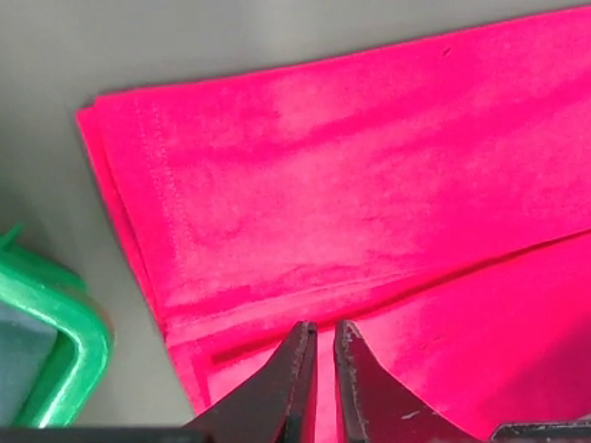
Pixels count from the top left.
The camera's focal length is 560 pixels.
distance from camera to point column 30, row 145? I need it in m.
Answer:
About 0.224 m from the camera.
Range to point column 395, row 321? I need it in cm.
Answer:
Roughly 27.2 cm.
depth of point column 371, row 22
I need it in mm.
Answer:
Point column 371, row 22 sits about 239 mm away.
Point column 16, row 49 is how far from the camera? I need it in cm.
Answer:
Roughly 21.6 cm.
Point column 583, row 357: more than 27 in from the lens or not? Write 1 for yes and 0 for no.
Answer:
0
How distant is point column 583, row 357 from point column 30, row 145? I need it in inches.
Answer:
Close to 11.7 in.
